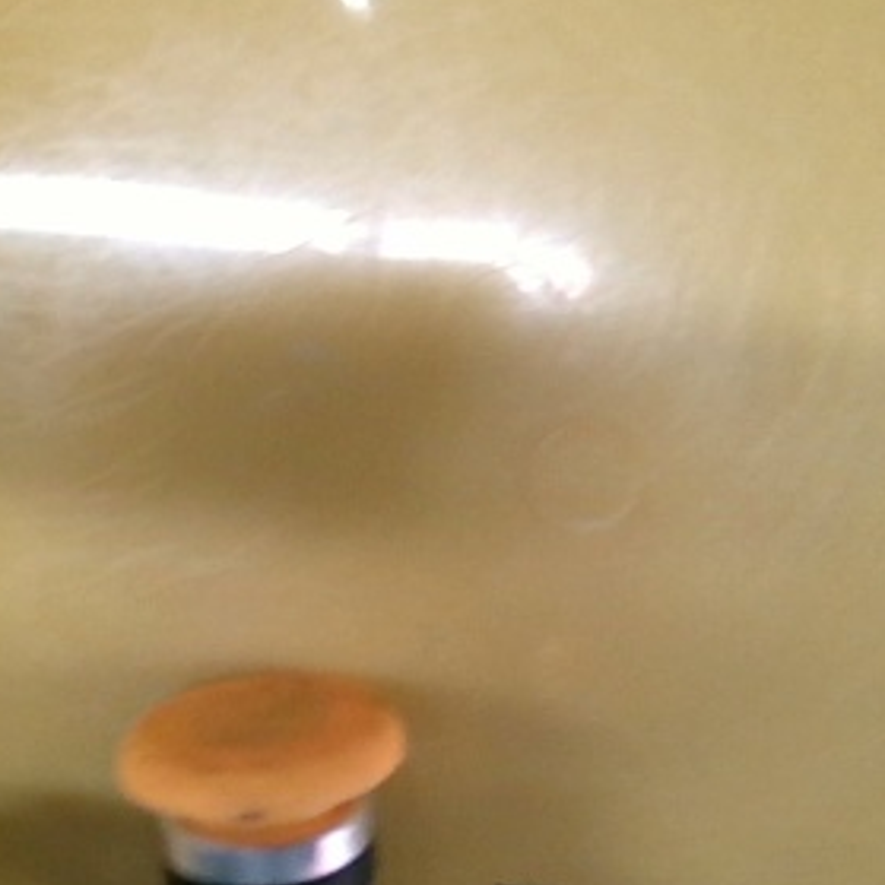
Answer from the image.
Q: Is the yellow-orange button less wide than 2 cm?
A: No.
Q: Picture-wise, does getting the yellow tray at [702, 204] to the yellow-orange button require moving it down or up?
A: Down.
Q: To reach the yellow tray at [702, 204], which way would the yellow-orange button need to slide across the image, right or left?
A: Right.
